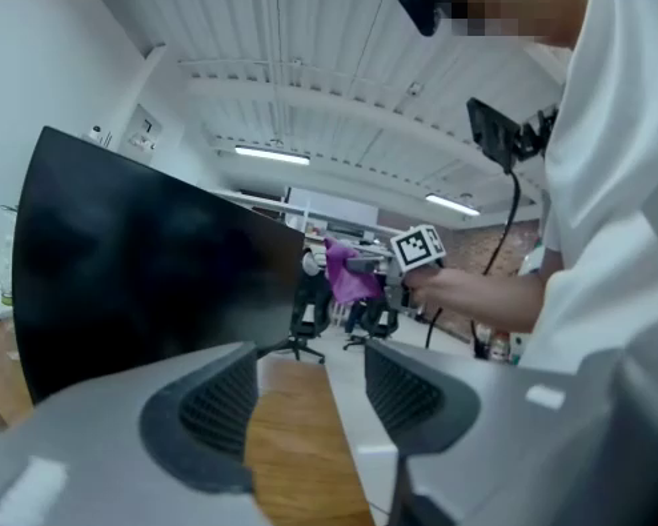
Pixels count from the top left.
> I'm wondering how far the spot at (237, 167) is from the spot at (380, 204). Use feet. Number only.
9.0
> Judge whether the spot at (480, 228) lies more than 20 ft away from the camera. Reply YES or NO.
NO.
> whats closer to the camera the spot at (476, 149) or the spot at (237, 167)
spot at (476, 149)
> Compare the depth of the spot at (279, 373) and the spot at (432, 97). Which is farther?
spot at (432, 97)
